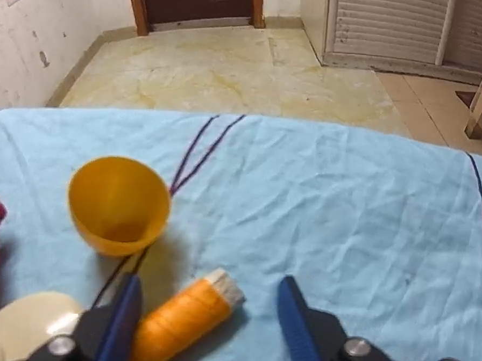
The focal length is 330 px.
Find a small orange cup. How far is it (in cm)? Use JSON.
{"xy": [117, 197], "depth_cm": 13.7}
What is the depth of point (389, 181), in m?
0.148
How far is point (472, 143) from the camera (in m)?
1.195
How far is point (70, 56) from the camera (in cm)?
176.1
